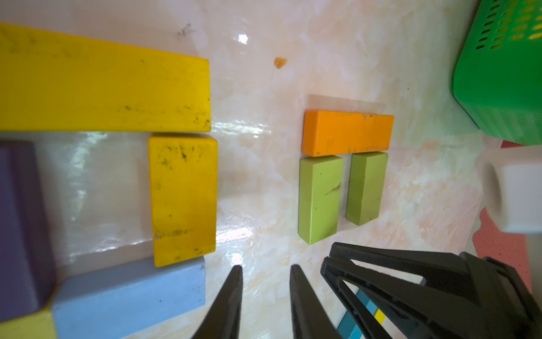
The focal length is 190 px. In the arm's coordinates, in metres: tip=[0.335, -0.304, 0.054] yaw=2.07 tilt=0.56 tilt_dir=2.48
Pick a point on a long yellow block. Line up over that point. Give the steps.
Long yellow block: at (102, 85)
Spot straight below the gripper: (239, 233)
Error right in the picture ≈ -0.055 m
Error up in the picture ≈ 0.083 m
Picture right, in the arm's axes = (cos(yaw), sin(yaw)) = (cos(2.07), sin(2.07)) = (-0.479, 0.878)
Picture up, in the arm's axes = (-sin(yaw), cos(yaw)) = (-0.878, -0.479)
Move = error right × picture right + error up × picture up = -0.055 × (-0.479, 0.878) + 0.083 × (-0.878, -0.479) = (-0.047, -0.088) m
Target = tip + move = (0.335, -0.304) + (-0.047, -0.088) = (0.288, -0.392) m
Length of the move = √((-0.047)² + (-0.088)²) = 0.100 m
Lined up to begin with (within 0.02 m)? 0.100 ≥ 0.02, so no
